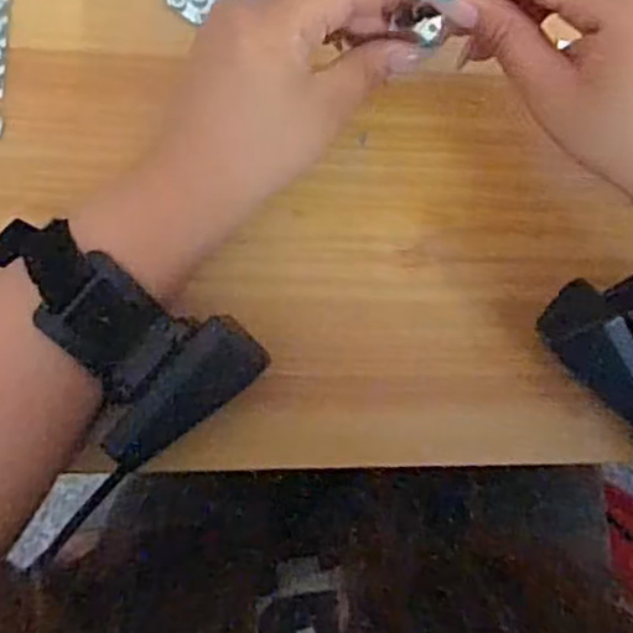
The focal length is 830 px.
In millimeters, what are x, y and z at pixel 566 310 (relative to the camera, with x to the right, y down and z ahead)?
(105, -3, 344)

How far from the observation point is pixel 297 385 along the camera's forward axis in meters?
0.36

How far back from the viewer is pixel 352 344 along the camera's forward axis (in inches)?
14.78

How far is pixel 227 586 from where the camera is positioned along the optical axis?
332 millimetres

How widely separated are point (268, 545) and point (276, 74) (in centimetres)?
18.5

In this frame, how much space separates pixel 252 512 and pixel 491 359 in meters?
0.13

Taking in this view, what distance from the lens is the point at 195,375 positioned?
0.35m

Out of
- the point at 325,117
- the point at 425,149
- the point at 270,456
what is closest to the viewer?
the point at 325,117

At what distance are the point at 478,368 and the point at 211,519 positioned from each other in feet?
0.45

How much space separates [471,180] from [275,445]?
15.6 cm

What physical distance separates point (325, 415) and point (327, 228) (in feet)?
0.28

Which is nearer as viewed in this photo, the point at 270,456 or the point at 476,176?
the point at 270,456

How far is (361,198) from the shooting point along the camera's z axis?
0.38 meters

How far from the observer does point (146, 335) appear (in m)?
0.33

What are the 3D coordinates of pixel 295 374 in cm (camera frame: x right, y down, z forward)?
(-0.9, 2.5, 36.6)

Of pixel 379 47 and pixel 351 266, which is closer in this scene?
pixel 379 47

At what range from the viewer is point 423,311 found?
15.07 inches

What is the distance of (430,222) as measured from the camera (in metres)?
0.39

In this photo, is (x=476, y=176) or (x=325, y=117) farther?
(x=476, y=176)

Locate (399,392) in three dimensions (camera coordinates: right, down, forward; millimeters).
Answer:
(37, 33, 374)

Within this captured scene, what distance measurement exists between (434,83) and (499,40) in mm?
113

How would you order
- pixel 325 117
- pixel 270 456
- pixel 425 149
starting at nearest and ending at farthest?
pixel 325 117
pixel 270 456
pixel 425 149

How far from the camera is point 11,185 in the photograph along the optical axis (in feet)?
1.20
